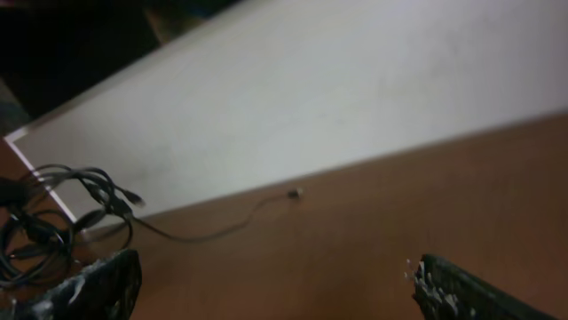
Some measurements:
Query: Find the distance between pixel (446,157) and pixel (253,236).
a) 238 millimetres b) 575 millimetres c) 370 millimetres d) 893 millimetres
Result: c
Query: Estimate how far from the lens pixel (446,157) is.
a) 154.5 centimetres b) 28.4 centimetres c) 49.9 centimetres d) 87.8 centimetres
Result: c
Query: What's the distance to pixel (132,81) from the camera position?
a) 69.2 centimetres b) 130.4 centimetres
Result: a
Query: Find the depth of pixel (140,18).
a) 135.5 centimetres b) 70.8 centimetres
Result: b
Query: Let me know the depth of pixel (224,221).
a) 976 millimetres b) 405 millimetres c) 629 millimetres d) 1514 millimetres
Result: c
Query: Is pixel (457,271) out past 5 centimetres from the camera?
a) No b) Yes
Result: b
